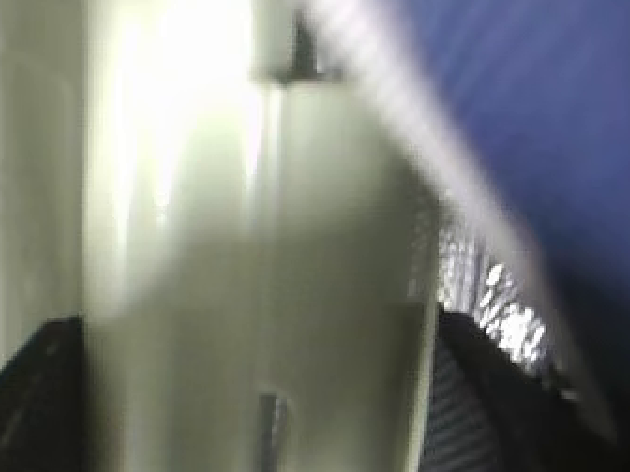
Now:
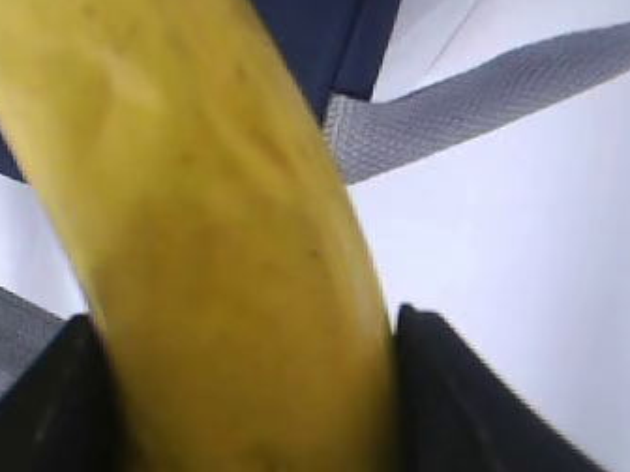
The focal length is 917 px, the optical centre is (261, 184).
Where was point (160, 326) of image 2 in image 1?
moved
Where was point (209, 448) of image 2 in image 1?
moved
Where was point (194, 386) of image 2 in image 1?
moved
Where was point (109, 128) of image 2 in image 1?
moved
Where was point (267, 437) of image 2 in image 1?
moved
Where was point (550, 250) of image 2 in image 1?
out of view
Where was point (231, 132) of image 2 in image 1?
moved
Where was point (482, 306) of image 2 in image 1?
out of view
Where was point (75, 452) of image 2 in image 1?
on the gripper
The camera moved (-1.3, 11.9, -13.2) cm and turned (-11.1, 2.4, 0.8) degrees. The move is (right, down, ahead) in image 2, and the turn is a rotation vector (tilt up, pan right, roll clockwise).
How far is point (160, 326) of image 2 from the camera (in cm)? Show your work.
Same point in image 1: it moved, so can't triangulate
Depth: about 9.7 cm
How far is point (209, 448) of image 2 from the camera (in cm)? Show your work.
Same point in image 1: it moved, so can't triangulate
Depth: about 9.8 cm
